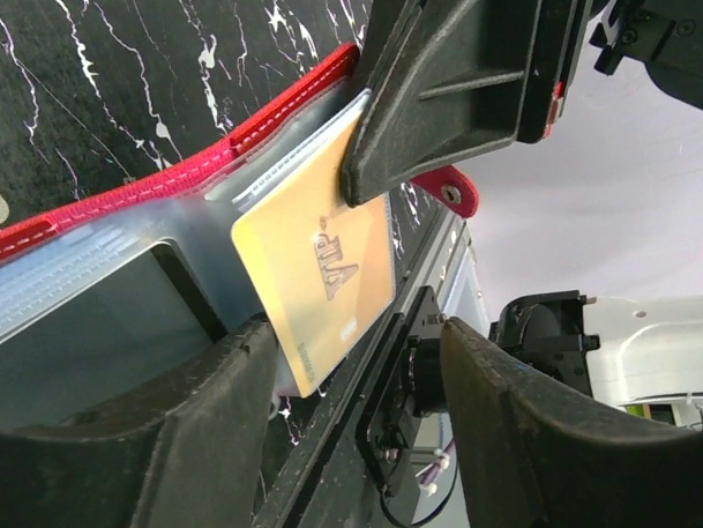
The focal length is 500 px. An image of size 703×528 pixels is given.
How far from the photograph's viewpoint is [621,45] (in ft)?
0.709

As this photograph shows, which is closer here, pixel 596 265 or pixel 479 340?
pixel 479 340

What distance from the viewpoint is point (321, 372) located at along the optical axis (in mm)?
171

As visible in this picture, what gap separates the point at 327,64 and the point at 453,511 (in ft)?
1.552

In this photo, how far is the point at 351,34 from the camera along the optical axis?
1.366ft

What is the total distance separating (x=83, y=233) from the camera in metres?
0.107

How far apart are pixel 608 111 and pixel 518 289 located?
0.255 m

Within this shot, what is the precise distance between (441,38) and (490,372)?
93 millimetres

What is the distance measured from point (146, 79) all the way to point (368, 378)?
24.3 cm

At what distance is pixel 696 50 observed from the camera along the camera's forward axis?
0.205 metres

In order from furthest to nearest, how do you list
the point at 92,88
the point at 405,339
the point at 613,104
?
the point at 613,104 → the point at 405,339 → the point at 92,88

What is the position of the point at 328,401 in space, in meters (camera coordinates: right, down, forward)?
(-0.014, 0.086, 0.313)

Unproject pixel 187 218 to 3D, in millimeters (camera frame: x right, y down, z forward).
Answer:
(-37, -10, 114)

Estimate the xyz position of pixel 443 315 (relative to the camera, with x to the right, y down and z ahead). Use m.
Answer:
(0.092, 0.052, 0.494)

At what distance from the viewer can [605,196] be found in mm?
577

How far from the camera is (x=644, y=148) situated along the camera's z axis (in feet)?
1.759

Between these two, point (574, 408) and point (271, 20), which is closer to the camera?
point (574, 408)

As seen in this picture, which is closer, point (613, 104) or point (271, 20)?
point (271, 20)

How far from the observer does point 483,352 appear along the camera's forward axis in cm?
10.9

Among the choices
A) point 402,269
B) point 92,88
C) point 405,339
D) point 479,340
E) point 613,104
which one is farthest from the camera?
point 613,104

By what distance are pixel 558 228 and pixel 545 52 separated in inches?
19.42

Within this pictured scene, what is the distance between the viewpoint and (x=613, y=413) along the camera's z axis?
0.077 metres

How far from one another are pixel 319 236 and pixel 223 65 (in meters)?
0.168
